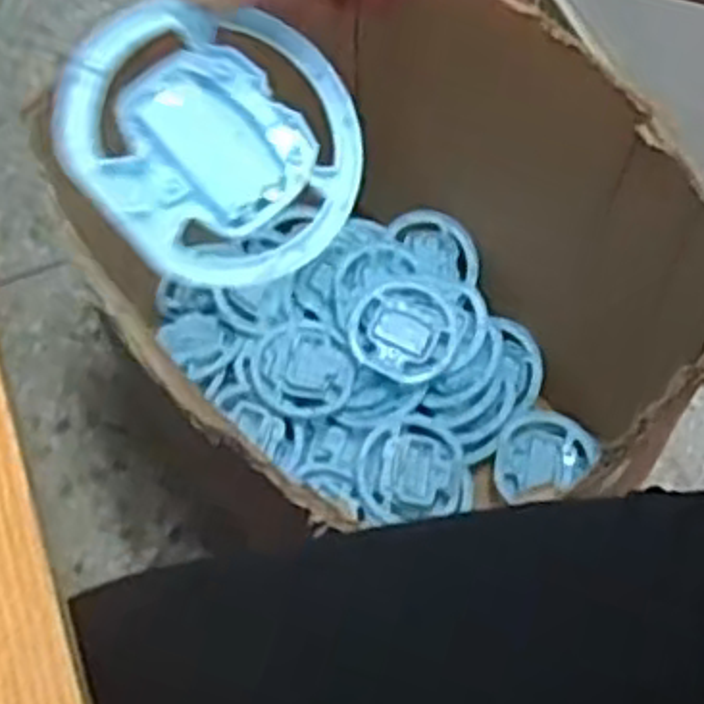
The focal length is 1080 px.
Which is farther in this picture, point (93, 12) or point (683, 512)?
point (93, 12)

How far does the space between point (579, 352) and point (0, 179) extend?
2.333ft

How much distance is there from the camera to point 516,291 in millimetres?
1098

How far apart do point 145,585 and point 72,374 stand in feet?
2.093

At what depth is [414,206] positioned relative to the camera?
1.081 meters

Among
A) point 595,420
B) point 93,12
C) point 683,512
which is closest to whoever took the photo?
point 683,512

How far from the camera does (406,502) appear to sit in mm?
1009

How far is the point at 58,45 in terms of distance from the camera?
1.400 m

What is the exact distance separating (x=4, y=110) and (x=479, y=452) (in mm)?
733

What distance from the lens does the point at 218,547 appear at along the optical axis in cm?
108.3

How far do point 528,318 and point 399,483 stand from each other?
0.226 m

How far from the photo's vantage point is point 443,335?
3.541 feet

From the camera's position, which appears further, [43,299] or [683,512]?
[43,299]

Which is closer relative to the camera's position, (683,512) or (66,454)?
(683,512)

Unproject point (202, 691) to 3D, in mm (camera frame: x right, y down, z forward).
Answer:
(-66, 150, 485)

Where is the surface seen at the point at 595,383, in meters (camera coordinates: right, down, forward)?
(0.245, 0.032, 1.076)

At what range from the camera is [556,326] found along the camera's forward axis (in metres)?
1.086

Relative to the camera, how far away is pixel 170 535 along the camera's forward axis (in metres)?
1.082

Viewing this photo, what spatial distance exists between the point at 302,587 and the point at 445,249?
65.2 centimetres

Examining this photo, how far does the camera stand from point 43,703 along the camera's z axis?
0.277 metres

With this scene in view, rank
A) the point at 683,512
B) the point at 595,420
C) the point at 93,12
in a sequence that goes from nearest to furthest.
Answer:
the point at 683,512, the point at 595,420, the point at 93,12

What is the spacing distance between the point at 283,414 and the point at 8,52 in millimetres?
667

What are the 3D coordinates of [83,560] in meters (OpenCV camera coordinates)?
(-0.261, 0.204, 1.073)
